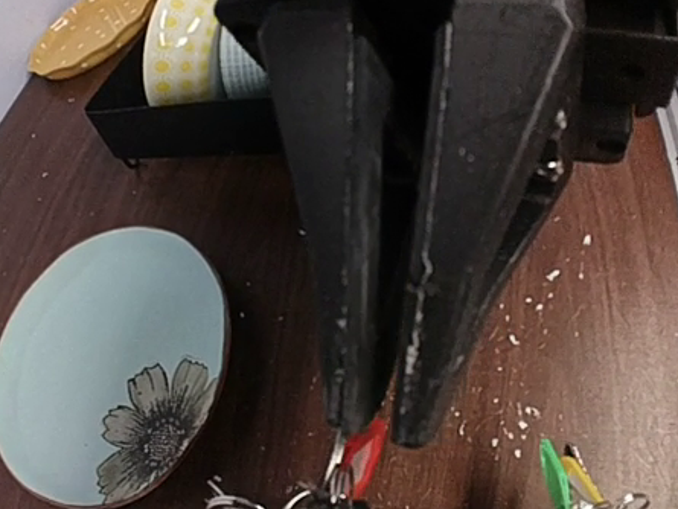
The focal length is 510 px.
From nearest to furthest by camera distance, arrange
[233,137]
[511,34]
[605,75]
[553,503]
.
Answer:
1. [511,34]
2. [605,75]
3. [553,503]
4. [233,137]

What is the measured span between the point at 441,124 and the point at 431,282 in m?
0.025

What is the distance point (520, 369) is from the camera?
256 mm

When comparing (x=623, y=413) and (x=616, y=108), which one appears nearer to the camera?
(x=616, y=108)

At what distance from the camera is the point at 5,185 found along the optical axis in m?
0.461

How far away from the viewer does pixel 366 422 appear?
0.095 m

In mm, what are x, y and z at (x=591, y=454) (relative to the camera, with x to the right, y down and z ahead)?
(127, 100, 223)

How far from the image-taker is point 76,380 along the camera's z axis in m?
0.307

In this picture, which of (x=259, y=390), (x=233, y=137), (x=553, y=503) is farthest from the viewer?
(x=233, y=137)

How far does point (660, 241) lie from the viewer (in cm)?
27.0

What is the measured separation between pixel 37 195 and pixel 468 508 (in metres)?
0.449

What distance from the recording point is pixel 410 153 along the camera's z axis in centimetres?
10.8

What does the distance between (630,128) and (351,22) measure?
0.239 ft

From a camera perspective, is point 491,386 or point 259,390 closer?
point 491,386

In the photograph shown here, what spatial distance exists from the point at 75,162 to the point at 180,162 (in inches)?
5.11

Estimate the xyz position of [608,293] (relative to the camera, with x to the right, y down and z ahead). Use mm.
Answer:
(153, 22, 264)

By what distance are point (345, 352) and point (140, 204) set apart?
342 mm

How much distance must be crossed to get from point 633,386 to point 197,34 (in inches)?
13.82

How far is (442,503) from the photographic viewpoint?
0.756 feet

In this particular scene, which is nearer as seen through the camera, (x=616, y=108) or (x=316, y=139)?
(x=316, y=139)

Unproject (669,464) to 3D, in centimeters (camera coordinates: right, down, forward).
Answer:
(16.8, 10.6, 20.9)

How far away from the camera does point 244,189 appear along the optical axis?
0.367 metres

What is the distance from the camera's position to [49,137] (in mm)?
480
